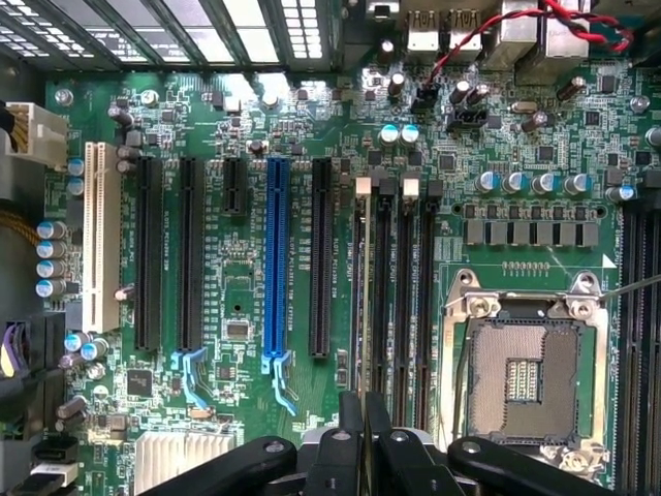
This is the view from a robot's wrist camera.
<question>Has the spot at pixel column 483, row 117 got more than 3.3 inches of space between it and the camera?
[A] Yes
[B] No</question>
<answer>A</answer>
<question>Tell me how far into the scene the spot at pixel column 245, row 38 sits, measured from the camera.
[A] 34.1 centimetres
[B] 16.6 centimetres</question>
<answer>B</answer>
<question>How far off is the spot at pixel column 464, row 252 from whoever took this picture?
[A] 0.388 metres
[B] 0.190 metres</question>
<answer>B</answer>
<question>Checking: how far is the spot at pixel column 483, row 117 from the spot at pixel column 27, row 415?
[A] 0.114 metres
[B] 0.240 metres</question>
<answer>B</answer>
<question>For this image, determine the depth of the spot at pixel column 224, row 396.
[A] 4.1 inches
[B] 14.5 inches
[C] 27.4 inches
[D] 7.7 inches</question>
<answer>D</answer>
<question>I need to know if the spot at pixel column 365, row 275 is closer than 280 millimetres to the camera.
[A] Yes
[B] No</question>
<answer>A</answer>
